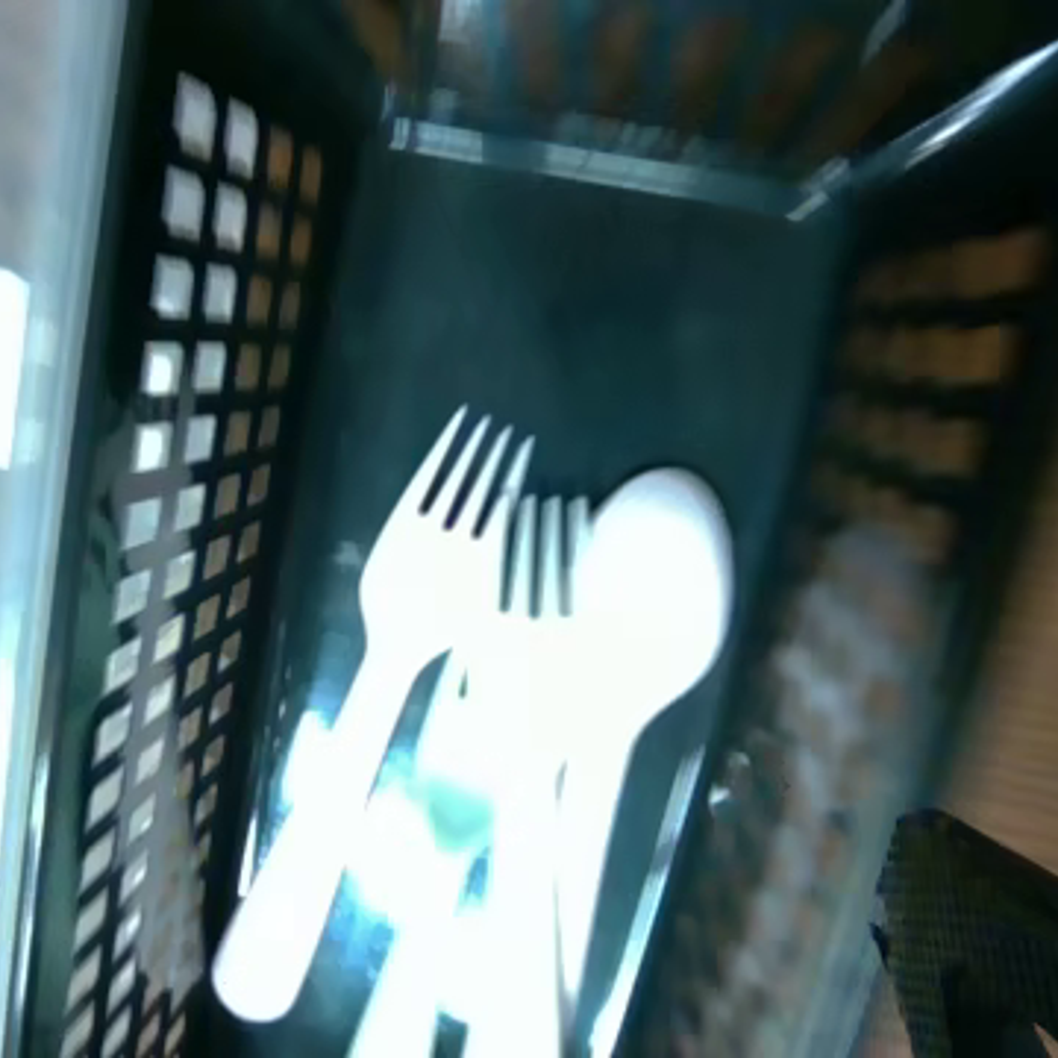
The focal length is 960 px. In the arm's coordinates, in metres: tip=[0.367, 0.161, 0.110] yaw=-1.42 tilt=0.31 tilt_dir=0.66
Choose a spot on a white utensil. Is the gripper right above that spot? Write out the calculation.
White utensil: pixel (659, 559)
Where the gripper would land: (510, 602)
Gap right in the image ≈ 0.031 m
Gap up in the image ≈ 0.010 m
Image right, in the arm's axes = (cos(yaw), sin(yaw)) = (cos(-1.42), sin(-1.42)) = (0.150, -0.989)
Image up, in the arm's axes = (-sin(yaw), cos(yaw)) = (0.989, 0.150)
Move = gap right · image right + gap up · image up = 0.031 · (0.150, -0.989) + 0.010 · (0.989, 0.150) = (0.015, -0.029) m
New position = tip + move = (0.367, 0.161) + (0.015, -0.029) = (0.382, 0.132) m
Length of the move = √(0.015² + (-0.029)²) = 0.033 m
Lined up (within 0.02 m)? 0.033 ≥ 0.02, so no
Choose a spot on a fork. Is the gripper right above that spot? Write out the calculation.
Fork: pixel (430, 571)
Where the gripper would land: (510, 602)
Gap right in the image ≈ -0.017 m
Gap up in the image ≈ 0.007 m
Image right, in the arm's axes = (cos(yaw), sin(yaw)) = (cos(-1.42), sin(-1.42)) = (0.150, -0.989)
Image up, in the arm's axes = (-sin(yaw), cos(yaw)) = (0.989, 0.150)
Move = gap right · image right + gap up · image up = -0.017 · (0.150, -0.989) + 0.007 · (0.989, 0.150) = (0.004, 0.018) m
New position = tip + move = (0.367, 0.161) + (0.004, 0.018) = (0.371, 0.179) m
Length of the move = √(0.004² + 0.018²) = 0.018 m
Lined up (within 0.02 m)? 0.018 < 0.02, so yes
